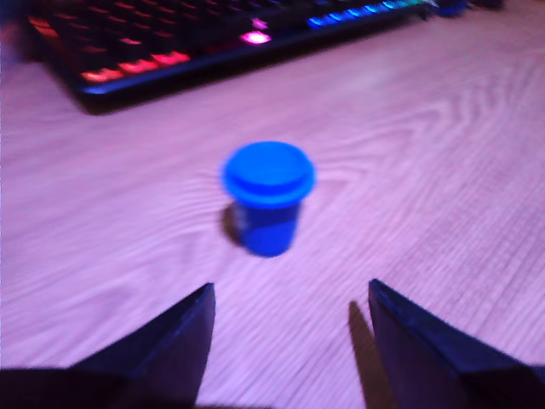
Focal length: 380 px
> Give me the range from the camera to the cup located at (267, 175).
(1) 5 inches (2) 10 inches
1
> Check whether the cup located at (267, 175) measures more than 2 inches from side to side.
(1) Yes (2) No
2
> how long the cup located at (267, 175) is?
(1) 2 inches (2) 4 inches
1
> Quick one: depth of the keyboard?
(1) 10 inches (2) 4 inches
1
